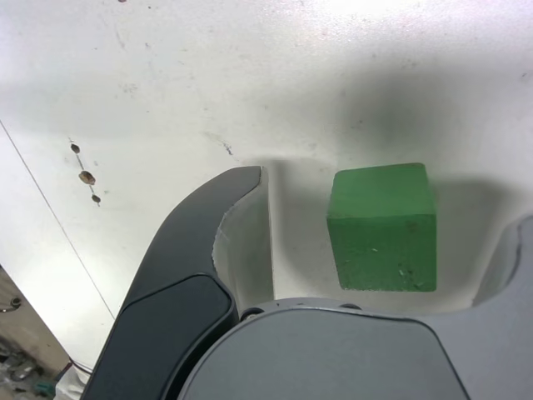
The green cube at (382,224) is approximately 3.8 cm in width.
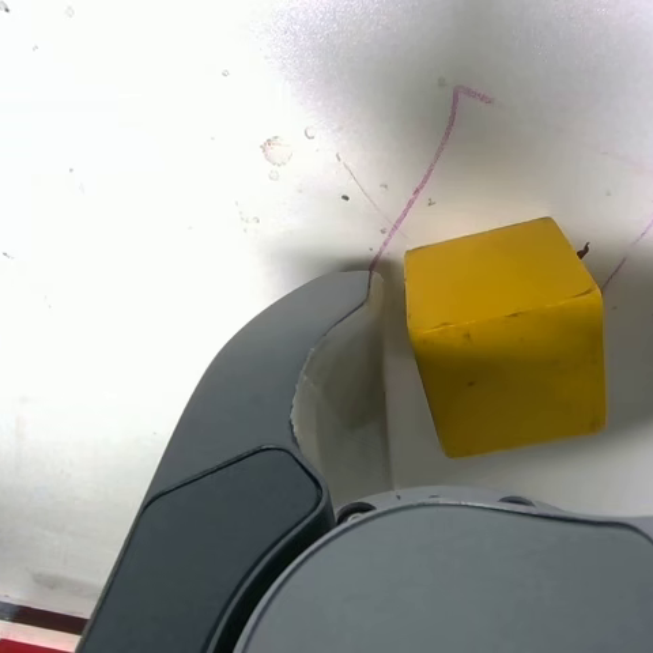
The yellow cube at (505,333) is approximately 4.0 cm in width.
